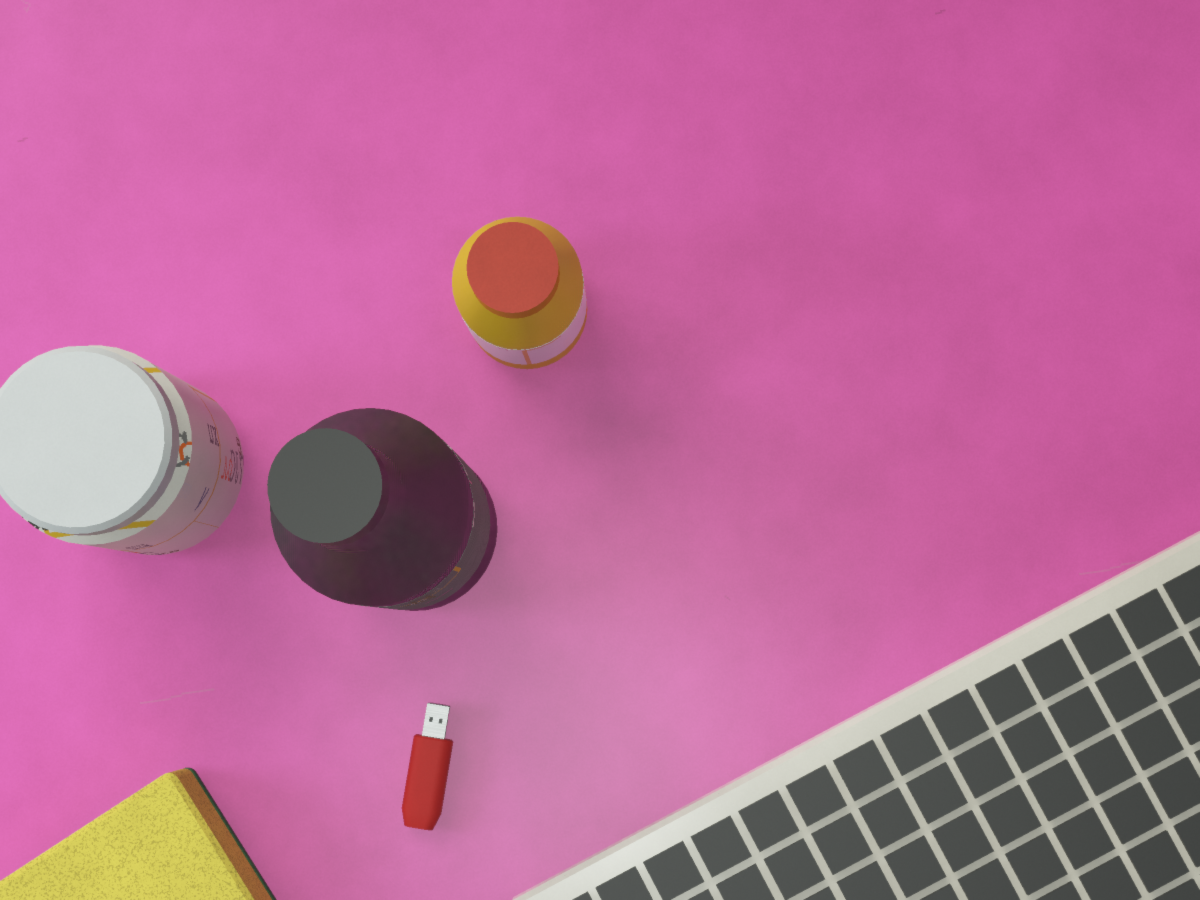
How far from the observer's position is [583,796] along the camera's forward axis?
0.79 meters

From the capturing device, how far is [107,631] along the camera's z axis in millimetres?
800

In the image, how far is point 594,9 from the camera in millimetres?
816

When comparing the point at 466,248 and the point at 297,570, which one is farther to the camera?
the point at 466,248

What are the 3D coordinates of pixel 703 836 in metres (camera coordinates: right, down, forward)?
(0.036, 0.136, 0.773)

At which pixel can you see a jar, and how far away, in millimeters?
(116, 452), 686 millimeters

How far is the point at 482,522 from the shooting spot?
72.5 centimetres

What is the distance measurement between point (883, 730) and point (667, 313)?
0.17m

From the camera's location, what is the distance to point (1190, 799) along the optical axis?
0.77m

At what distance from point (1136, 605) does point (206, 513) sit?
0.33m

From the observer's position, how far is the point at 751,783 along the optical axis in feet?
2.55

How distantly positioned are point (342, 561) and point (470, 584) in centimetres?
15.6

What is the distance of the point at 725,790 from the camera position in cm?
77.8

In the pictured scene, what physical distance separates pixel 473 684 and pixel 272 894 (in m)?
0.10

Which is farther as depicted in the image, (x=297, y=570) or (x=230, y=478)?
(x=230, y=478)

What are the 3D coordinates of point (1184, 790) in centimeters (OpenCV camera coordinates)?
(20.5, 12.0, 77.2)

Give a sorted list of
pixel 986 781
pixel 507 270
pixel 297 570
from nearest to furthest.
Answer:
pixel 297 570, pixel 507 270, pixel 986 781

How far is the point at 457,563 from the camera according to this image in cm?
68.5
